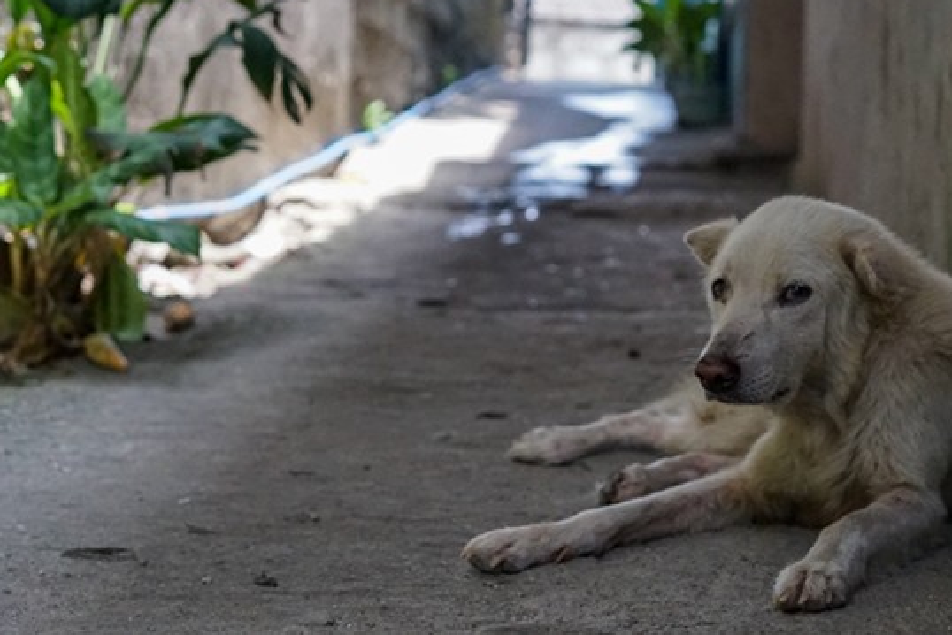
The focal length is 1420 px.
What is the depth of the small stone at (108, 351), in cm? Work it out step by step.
Edges: (93, 332), (121, 372)
Actual span ≈ 14.7 cm
Apparent span = √((121 - 93)² + (372 - 332)²) = 49 px
Depth = focal length · actual span / apparent span = 1420 · 14.7 / 49 = 426.0 cm
